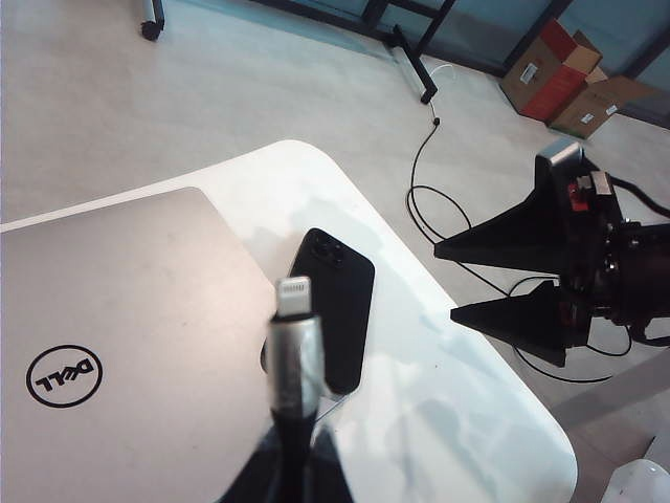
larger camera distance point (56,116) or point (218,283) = point (56,116)
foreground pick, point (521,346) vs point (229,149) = point (521,346)
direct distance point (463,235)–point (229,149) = 134.5 cm
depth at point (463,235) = 30.4 cm
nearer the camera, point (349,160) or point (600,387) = point (600,387)
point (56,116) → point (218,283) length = 121.4 cm
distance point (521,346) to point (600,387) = 86.3 cm
